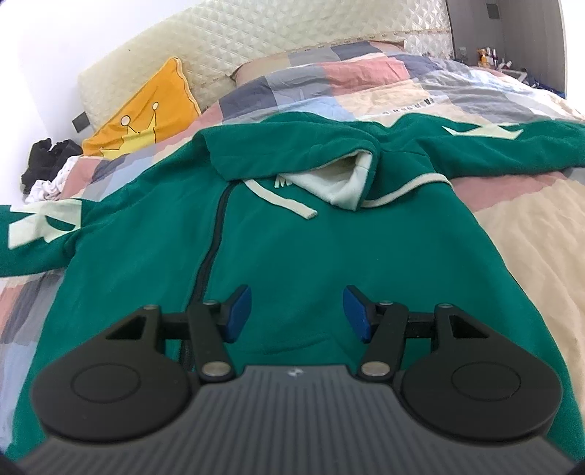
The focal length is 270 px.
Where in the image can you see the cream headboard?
[256,40]

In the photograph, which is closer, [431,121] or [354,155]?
[354,155]

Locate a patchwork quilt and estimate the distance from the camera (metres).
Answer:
(512, 255), 0.192 metres

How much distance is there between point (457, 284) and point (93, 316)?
0.383 metres

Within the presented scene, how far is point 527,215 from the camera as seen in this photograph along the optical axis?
21.9 cm

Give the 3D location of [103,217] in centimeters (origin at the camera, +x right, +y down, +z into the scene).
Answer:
(-40.5, -1.8, 46.0)

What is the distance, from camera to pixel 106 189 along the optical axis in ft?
2.183

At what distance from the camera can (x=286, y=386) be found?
2.00 inches

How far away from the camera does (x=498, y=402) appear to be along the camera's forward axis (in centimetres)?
3.6

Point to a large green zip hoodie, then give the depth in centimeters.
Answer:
(292, 226), 28.4 centimeters

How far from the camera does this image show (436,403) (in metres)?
0.041

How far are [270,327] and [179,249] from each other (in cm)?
17.6

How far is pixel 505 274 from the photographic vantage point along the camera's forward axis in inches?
5.81

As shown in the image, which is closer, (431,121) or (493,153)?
(493,153)

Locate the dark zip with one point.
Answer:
(212,249)

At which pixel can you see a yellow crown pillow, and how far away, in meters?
(146,116), 0.883 meters

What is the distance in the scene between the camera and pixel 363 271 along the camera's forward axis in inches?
8.50

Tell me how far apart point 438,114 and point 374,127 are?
0.191 meters

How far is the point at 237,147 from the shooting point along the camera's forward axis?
40.8 centimetres

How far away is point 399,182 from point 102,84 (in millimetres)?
1369

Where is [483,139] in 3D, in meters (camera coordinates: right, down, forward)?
(0.276, -0.129, 0.319)

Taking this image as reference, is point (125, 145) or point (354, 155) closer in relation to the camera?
point (354, 155)
